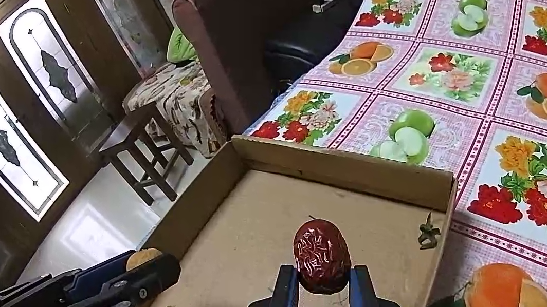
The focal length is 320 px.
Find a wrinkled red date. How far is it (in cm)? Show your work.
Position in the image: (319, 247)
Endpoints: (314, 219), (330, 294)
Span in the image = √((330 − 314)² + (294 − 219)²) = 77 px
True span ≈ 3.1 cm
Depth = focal length × true span / span in the image = 320 × 3.1 / 77 = 12.9 cm
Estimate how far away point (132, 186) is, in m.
1.613
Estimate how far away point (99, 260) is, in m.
1.623
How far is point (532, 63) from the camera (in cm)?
28.2
